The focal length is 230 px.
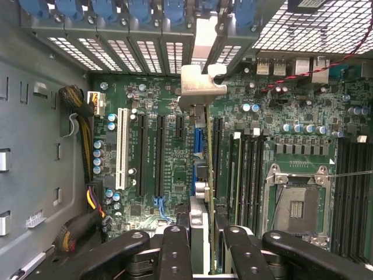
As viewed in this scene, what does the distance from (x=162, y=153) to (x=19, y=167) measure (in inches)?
5.21

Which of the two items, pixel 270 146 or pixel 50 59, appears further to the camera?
pixel 270 146

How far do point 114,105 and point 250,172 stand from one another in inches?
6.57

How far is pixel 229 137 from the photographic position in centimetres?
25.4

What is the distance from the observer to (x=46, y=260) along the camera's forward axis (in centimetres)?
17.2

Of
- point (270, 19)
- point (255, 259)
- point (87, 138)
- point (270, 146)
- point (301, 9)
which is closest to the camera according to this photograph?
point (255, 259)

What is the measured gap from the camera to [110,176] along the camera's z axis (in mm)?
250

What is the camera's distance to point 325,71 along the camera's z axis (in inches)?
8.90

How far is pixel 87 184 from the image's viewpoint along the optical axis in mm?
235

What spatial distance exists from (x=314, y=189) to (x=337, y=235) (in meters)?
0.061

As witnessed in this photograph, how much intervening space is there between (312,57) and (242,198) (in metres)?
0.161

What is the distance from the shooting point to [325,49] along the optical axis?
8.29 inches

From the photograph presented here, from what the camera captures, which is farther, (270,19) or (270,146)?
(270,146)

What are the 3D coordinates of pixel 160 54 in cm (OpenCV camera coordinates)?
(-2.0, -7.0, 18.2)

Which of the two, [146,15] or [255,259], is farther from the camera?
[146,15]

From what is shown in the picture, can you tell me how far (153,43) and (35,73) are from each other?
0.280ft

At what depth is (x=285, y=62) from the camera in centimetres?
23.7

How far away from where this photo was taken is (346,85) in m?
0.257

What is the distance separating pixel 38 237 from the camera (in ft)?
0.560

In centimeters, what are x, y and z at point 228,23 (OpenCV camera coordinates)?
(2.6, -7.4, 14.2)

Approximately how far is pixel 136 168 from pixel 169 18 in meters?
0.160

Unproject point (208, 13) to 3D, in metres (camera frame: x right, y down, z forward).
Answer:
(0.014, -0.080, 0.141)

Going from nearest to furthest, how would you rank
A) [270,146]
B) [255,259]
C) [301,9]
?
[255,259]
[301,9]
[270,146]
